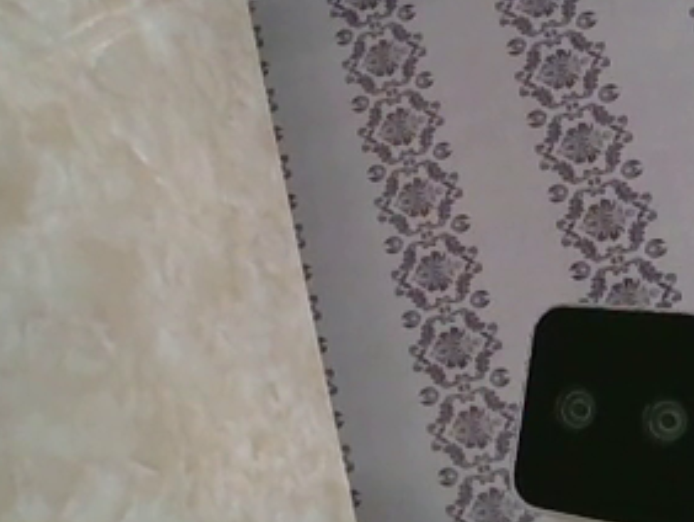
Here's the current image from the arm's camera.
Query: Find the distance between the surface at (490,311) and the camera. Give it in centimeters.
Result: 71.3
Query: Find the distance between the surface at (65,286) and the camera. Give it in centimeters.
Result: 44.3
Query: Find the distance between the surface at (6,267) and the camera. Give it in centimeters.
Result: 41.2
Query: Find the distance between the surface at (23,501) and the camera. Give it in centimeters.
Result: 38.3
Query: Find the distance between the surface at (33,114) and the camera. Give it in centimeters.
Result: 45.7
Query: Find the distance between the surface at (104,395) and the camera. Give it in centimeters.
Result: 44.7
